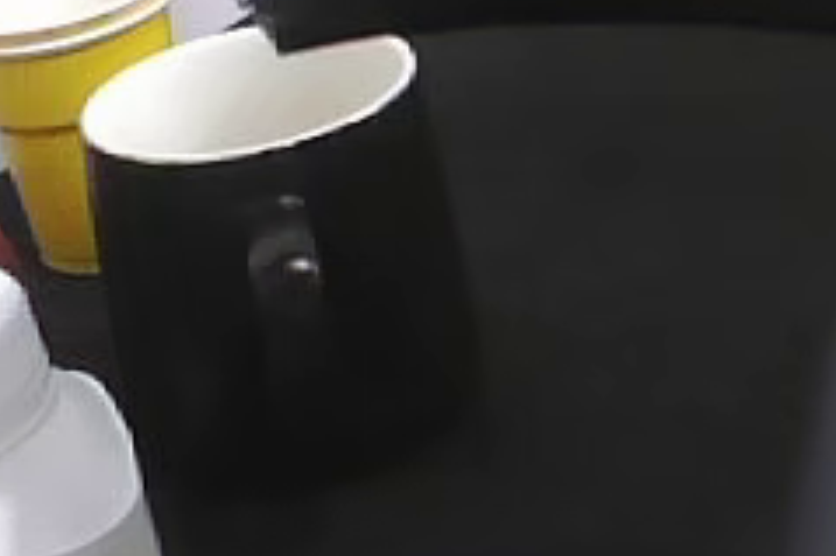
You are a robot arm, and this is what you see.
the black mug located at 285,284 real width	8.0 cm.
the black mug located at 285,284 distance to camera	35.2 cm.
